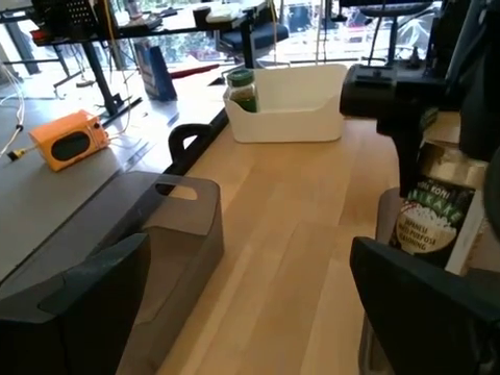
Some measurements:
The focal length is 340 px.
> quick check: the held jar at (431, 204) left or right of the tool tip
Right
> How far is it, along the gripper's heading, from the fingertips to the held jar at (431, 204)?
About 128 millimetres
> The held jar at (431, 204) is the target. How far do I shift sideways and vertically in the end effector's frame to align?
Right by 142 millimetres, down by 36 millimetres
